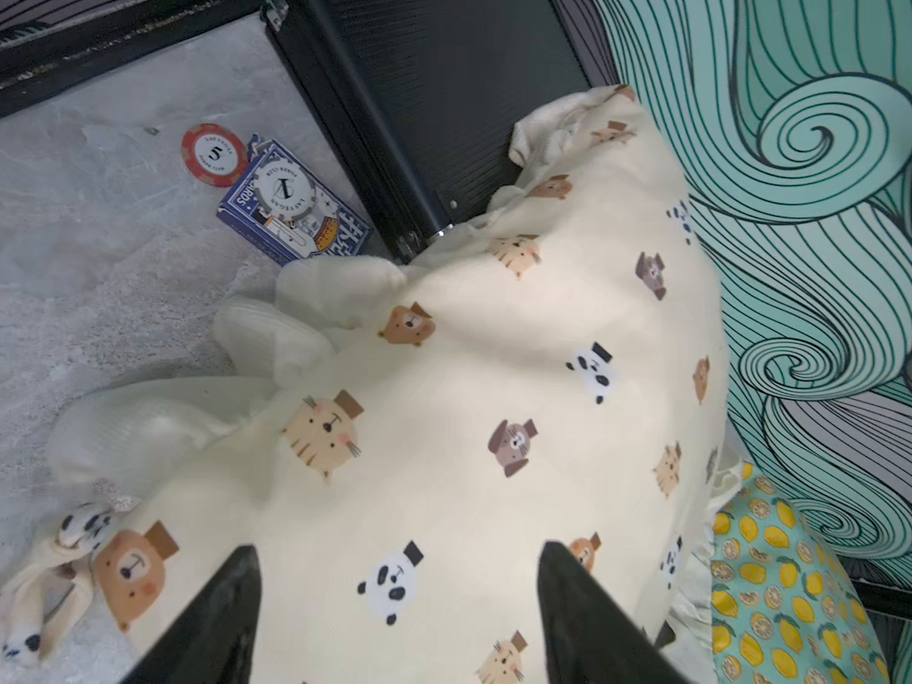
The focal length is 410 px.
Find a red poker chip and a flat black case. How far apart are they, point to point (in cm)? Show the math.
Red poker chip: at (214, 154), depth ≈ 26.9 cm
Flat black case: at (456, 74), depth ≈ 31.8 cm
Gap across the image ≈ 18.1 cm
Depth gap = 31.8 − 26.9 = 4.9 cm
Straight-line distance = √(gap across the image² + depth gap²) = √(18.1² + 4.9²) = 18.8 cm
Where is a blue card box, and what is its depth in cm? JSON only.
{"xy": [309, 236], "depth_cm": 27.5}
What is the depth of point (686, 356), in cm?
24.6
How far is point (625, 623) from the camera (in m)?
0.069
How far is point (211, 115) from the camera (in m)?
0.272
